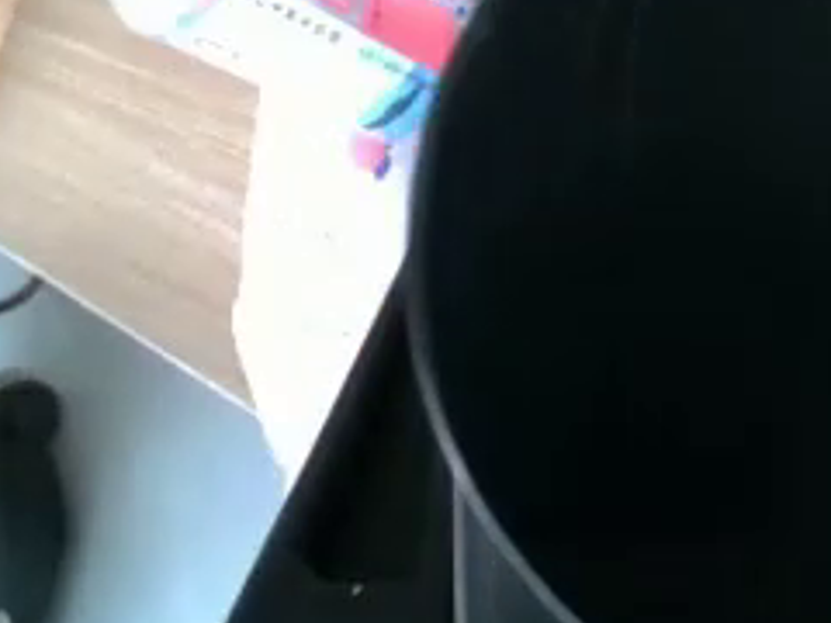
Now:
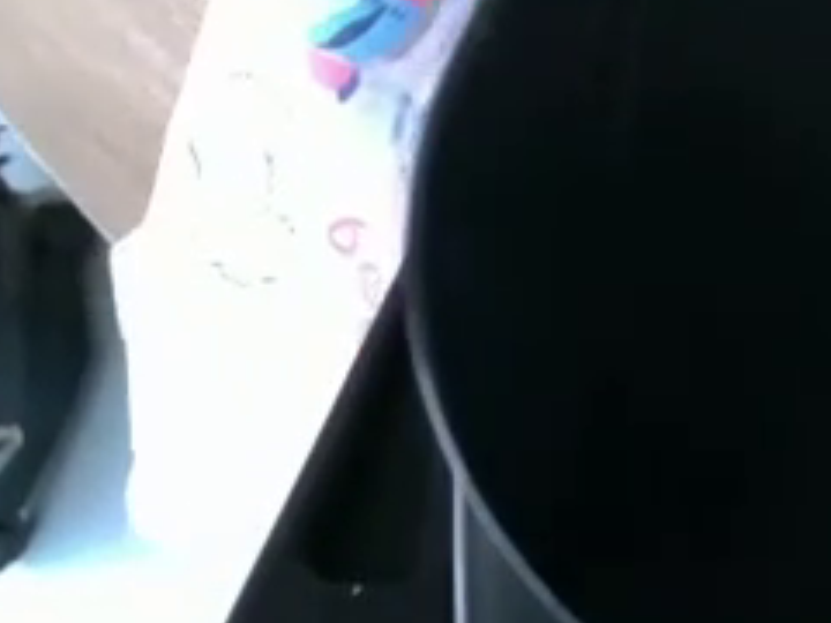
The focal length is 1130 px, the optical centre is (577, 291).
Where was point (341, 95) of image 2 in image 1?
[377, 174]
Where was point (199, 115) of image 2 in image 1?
[271, 199]
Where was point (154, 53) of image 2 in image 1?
[175, 179]
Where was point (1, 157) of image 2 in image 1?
out of view
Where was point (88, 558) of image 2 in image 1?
out of view
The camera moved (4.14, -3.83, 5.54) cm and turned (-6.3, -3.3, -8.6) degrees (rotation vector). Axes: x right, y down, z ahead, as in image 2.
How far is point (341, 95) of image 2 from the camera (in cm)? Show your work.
Same point in image 1: (377, 174)
Lens distortion: small
Without the rotation = (377, 174) rotated by (6.3, 3.3, 8.6) degrees = (469, 24)
Parallax in x = 469 - 341 = 128 px
Pixels from centre = 469 - 577 = -108 px
Depth = (focal length × move right - pixels from centre × move ahead) / parallax = (1130 × 4.14 - (-108) × 5.54) / 128 = (4678.2 - (-598.32)) / 128 = 5276.52 / 128 = 41.2 cm
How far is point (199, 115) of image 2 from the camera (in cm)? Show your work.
Same point in image 1: (271, 199)
Lens distortion: small
Without the rotation = (271, 199) rotated by (6.3, 3.3, 8.6) degrees = (362, 34)
Parallax in x = 362 - 199 = 163 px
Pixels from centre = 362 - 577 = -215 px
Depth = (focal length × move right - pixels from centre × move ahead) / parallax = (1130 × 4.14 - (-215) × 5.54) / 163 = (4678.2 - (-1191.1)) / 163 = 5869.3 / 163 = 36.0 cm
